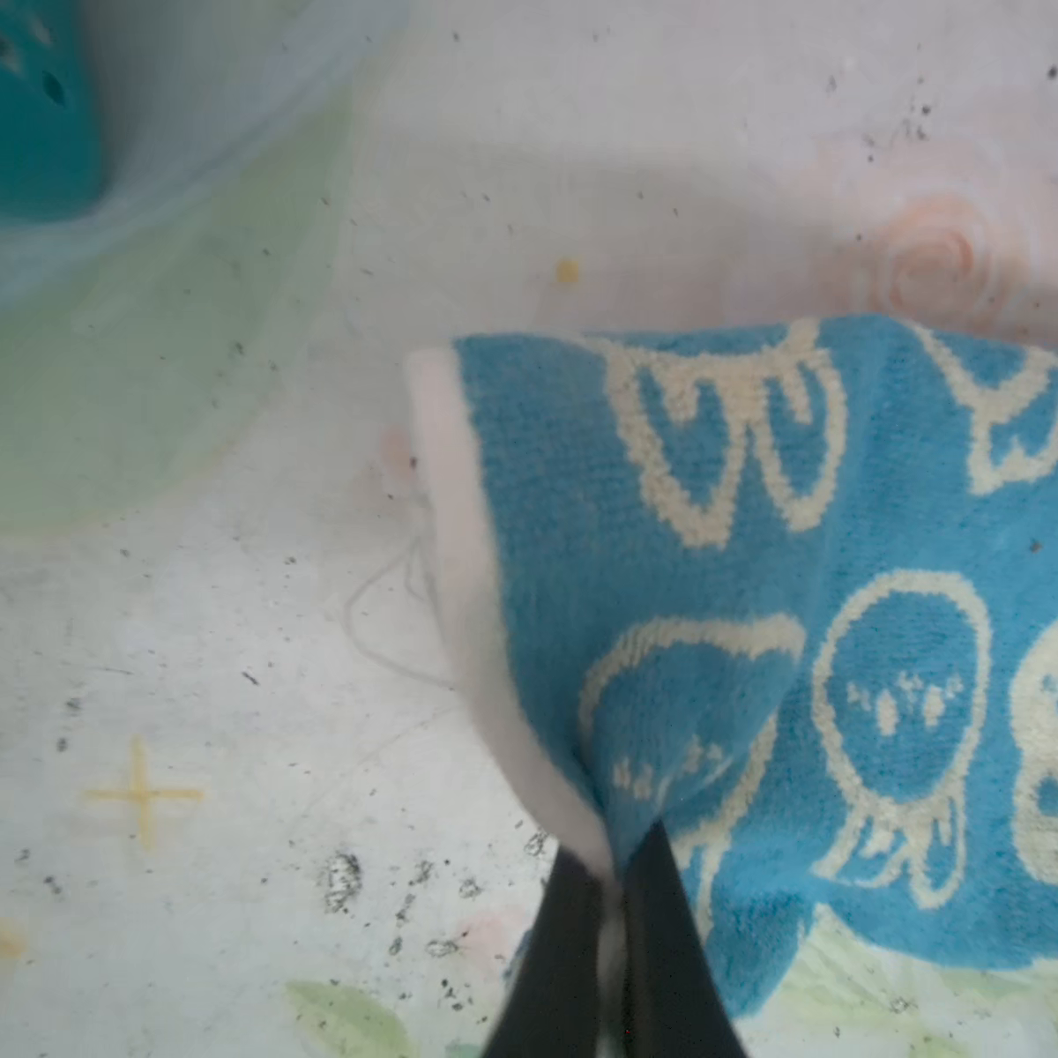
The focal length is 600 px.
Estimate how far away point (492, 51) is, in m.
0.139
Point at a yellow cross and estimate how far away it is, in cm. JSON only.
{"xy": [137, 795], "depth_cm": 16.7}
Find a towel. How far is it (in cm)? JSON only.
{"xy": [1008, 637], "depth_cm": 12.7}
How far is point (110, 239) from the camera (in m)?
0.146
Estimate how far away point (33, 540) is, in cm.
15.7
